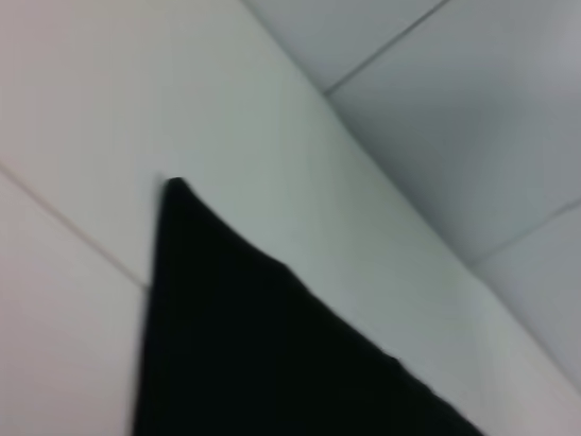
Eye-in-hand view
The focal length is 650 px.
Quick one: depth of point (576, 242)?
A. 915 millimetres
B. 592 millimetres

A

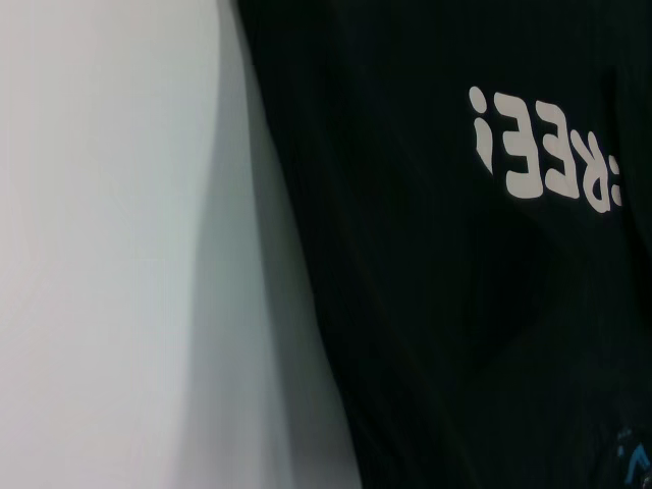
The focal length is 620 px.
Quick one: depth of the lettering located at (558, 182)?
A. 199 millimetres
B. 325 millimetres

B

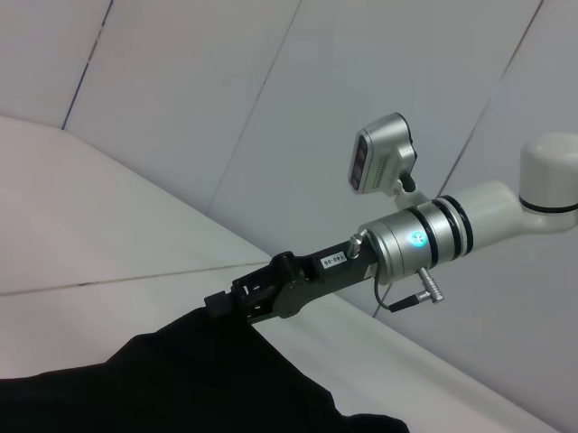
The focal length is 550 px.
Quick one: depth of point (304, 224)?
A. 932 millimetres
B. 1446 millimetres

A

